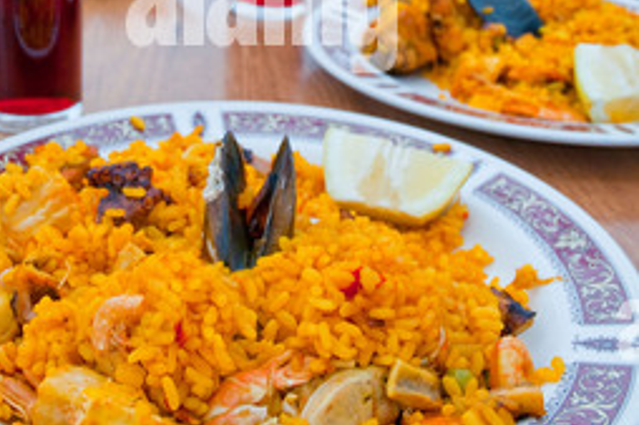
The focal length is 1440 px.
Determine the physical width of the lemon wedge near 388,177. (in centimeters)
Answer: 3.1 cm
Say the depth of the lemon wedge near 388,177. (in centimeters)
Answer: 59.2 cm
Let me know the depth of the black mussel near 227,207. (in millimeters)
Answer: 540 mm
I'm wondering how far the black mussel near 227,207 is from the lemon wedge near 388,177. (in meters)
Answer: 0.084 m
